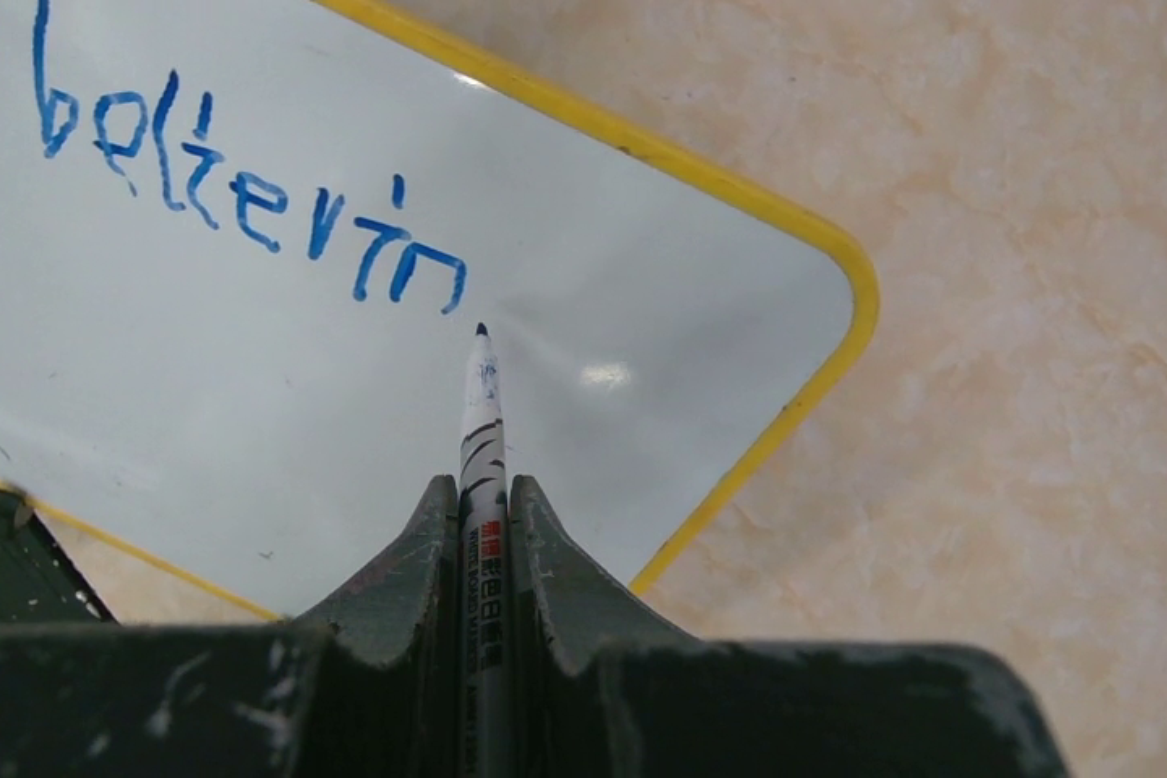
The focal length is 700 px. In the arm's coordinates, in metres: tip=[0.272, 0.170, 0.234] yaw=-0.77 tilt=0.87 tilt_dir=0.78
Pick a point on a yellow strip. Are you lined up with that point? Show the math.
Yellow strip: at (650, 145)
Where the gripper would land if lowered vertically: (489, 435)
Gap right in the image ≈ 0.038 m
Gap up in the image ≈ 0.081 m
Image right, in the arm's axes = (cos(yaw), sin(yaw)) = (cos(-0.77), sin(-0.77)) = (0.718, -0.696)
Image up, in the arm's axes = (-sin(yaw), cos(yaw)) = (0.696, 0.718)
Move = gap right × image right + gap up × image up = 0.038 × (0.718, -0.696) + 0.081 × (0.696, 0.718) = (0.084, 0.032) m
Target = tip + move = (0.272, 0.170) + (0.084, 0.032) = (0.356, 0.202) m
Length of the move = √(0.084² + 0.032²) = 0.090 m
Lined up (within 0.02 m)? 0.090 ≥ 0.02, so no
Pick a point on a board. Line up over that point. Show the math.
Board: at (188, 219)
Where the gripper would land if lowered vertically: (489, 435)
Gap right in the image ≈ -0.094 m
Gap up in the image ≈ 0.074 m
Image right, in the arm's axes = (cos(yaw), sin(yaw)) = (cos(-0.77), sin(-0.77)) = (0.718, -0.696)
Image up, in the arm's axes = (-sin(yaw), cos(yaw)) = (0.696, 0.718)
Move = gap right × image right + gap up × image up = -0.094 × (0.718, -0.696) + 0.074 × (0.696, 0.718) = (-0.016, 0.119) m
Target = tip + move = (0.272, 0.170) + (-0.016, 0.119) = (0.256, 0.289) m
Length of the move = √((-0.016)² + 0.119²) = 0.120 m
Lined up before the move (within 0.02 m)? 0.120 ≥ 0.02, so no
